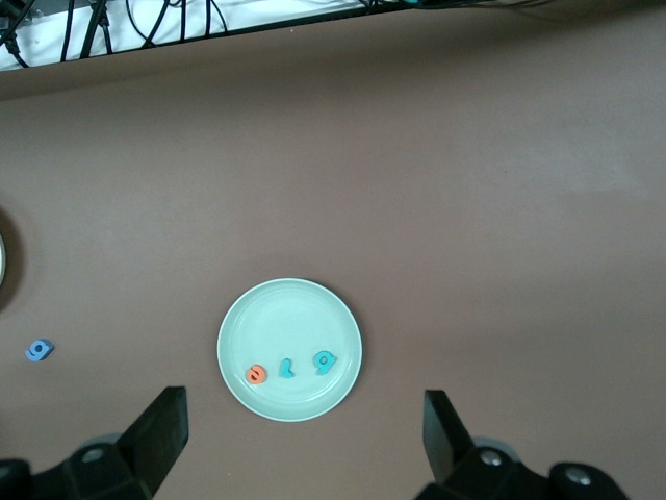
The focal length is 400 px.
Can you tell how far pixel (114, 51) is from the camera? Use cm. Approximately 57.1 centimetres.
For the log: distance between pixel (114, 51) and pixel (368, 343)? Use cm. roughly 55.2 centimetres
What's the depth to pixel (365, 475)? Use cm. Estimated at 57.8 centimetres.
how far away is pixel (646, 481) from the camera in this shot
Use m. Its depth is about 0.564 metres.
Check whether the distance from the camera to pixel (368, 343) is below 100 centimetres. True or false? True
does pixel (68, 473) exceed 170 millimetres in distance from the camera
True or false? False
